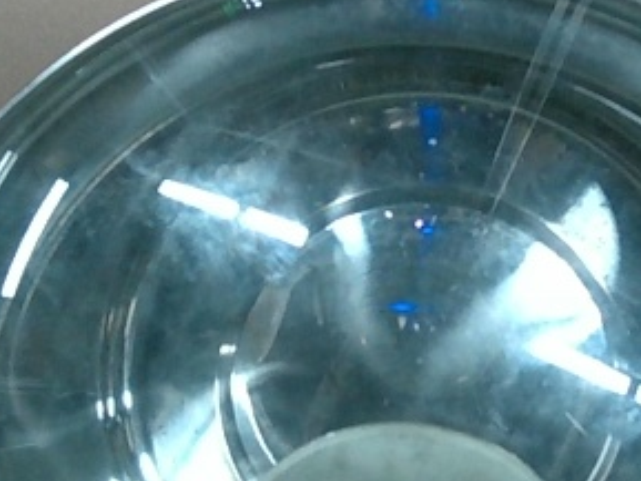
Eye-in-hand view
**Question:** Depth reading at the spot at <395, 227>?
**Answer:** roughly 21.2 centimeters

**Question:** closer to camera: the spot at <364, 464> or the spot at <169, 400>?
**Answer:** the spot at <364, 464>

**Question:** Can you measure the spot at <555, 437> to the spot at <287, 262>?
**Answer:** roughly 8.1 centimeters

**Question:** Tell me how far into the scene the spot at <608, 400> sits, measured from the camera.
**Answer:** roughly 20.9 centimeters

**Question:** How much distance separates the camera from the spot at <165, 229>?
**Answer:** roughly 21.3 centimeters

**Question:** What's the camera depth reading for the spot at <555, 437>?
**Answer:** roughly 21.2 centimeters

